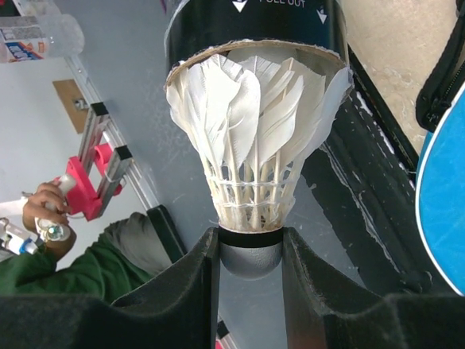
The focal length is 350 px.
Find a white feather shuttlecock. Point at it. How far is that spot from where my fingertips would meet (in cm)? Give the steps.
Where the fingertips would meet: pixel (252, 231), depth ≈ 15.0 cm
White feather shuttlecock: pixel (255, 105), depth ≈ 10.6 cm
Forward = object depth − fingertip depth = 10.6 − 15.0 = -4.4 cm
Right of the fingertips ≈ 0.1 cm
Down from the fingertips ≈ -4.3 cm
Straight-line distance = √(forward² + right² + down²) = √((-4.4)² + 0.1² + (-4.3)²) = 6.2 cm
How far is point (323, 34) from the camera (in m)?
0.106
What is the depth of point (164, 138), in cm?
60.0
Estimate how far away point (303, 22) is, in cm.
10.2
